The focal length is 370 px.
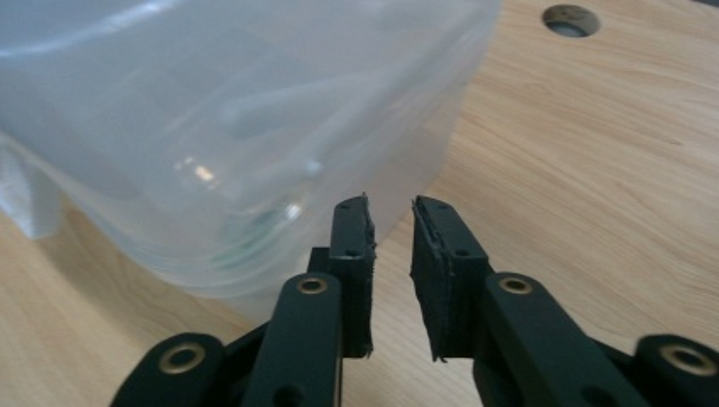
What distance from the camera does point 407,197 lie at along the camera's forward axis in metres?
0.232

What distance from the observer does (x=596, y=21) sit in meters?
0.331

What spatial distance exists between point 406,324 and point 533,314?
0.485 feet

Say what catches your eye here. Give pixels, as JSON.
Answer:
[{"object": "box", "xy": [211, 128]}]

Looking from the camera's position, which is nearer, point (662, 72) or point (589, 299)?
point (589, 299)

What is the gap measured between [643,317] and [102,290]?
0.310 meters

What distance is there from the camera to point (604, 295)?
0.205 m

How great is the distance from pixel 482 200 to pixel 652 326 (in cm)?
11.1

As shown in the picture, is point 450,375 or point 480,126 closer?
point 450,375

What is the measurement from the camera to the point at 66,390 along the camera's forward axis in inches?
7.61

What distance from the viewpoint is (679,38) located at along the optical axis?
31.3cm

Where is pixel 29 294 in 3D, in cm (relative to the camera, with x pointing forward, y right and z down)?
(22.2, -19.9, 5.5)

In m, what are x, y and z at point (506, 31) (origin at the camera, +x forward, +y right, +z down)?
(0.327, 0.132, -0.153)

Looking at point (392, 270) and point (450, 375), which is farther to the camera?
point (392, 270)

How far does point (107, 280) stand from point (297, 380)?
0.750ft

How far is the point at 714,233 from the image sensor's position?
221 mm

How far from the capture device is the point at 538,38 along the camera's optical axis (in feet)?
1.053

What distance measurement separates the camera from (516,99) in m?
0.284
